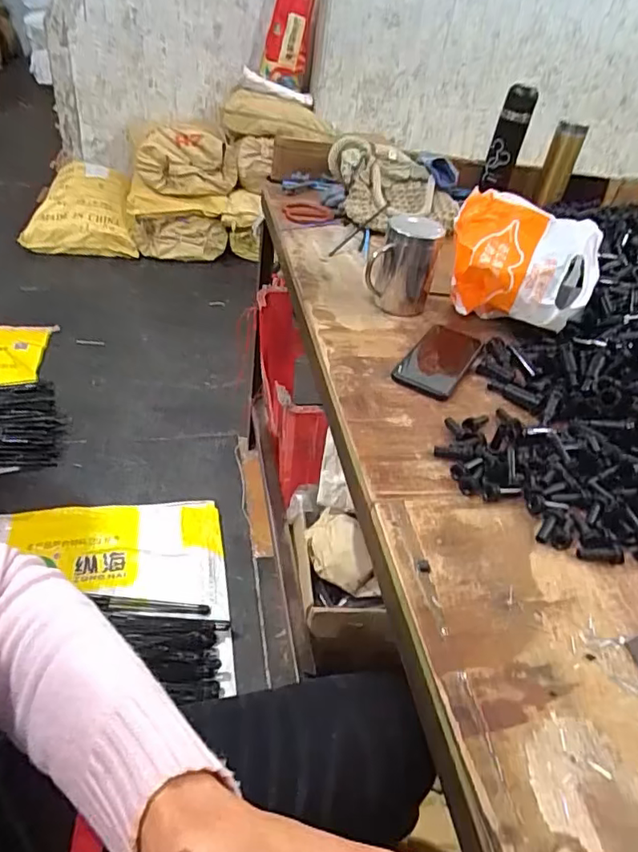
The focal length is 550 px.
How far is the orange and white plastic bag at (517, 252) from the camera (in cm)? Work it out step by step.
Edge pixels: (453, 262), (599, 262)
True size ≈ 20.3 cm
Size in pixels = 599 - 453 = 146 px
Distance = focal length × true size / size in pixels = 550 × 20.3 / 146 = 76.5 cm
